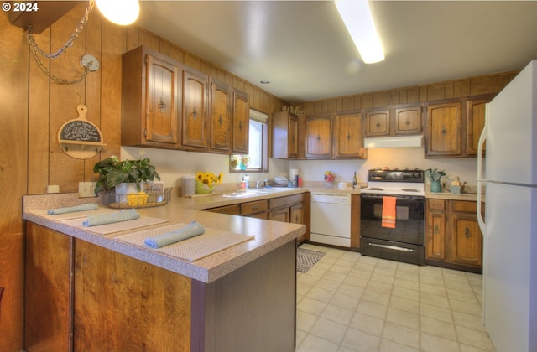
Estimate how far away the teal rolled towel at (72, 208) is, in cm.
147.0
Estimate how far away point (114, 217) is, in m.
1.220
